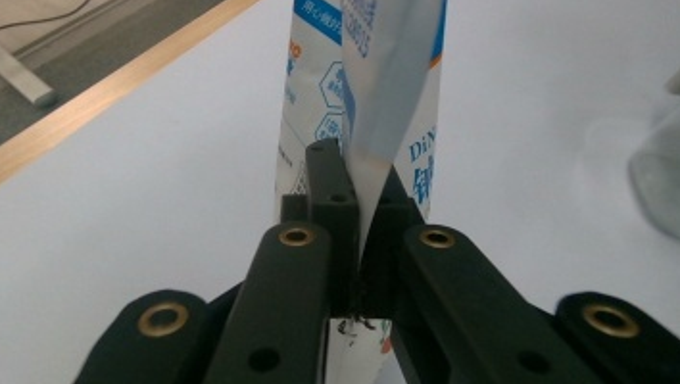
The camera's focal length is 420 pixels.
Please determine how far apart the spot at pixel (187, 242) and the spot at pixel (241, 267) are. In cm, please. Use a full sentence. The distance separating the spot at pixel (187, 242) and the spot at pixel (241, 267) is roughly 3.5 centimetres.
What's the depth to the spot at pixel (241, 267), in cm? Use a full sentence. The camera is separated from the spot at pixel (241, 267) by 22.4 centimetres.
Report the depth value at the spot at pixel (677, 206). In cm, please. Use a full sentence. The z-distance from the camera to the spot at pixel (677, 206) is 26.0 centimetres.
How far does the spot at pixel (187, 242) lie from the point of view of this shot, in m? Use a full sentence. The camera sees the spot at pixel (187, 242) at a depth of 0.231 metres.
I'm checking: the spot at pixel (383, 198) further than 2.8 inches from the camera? yes
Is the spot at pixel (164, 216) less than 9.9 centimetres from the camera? no
